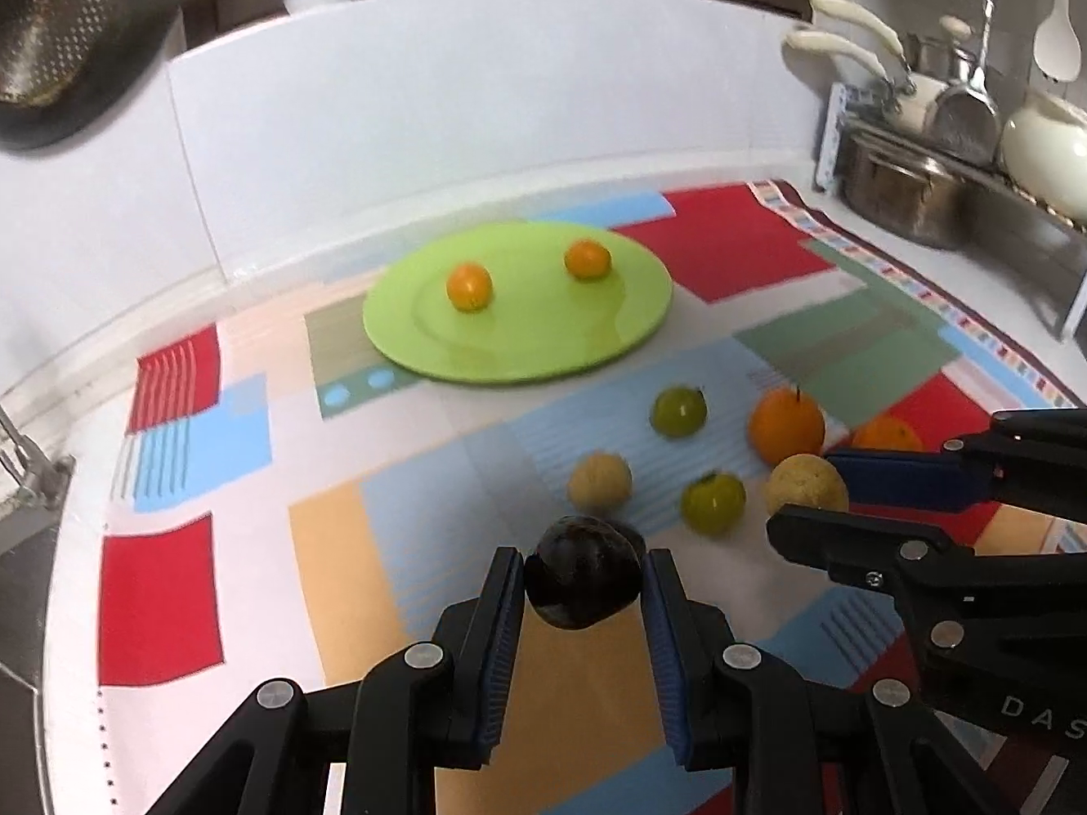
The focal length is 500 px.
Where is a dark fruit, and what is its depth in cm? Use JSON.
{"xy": [582, 574], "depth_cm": 11.3}
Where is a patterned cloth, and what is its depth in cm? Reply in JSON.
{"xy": [204, 454], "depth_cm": 25.3}
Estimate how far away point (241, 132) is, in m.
0.264
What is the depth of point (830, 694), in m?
0.071
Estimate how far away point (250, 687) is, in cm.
15.9
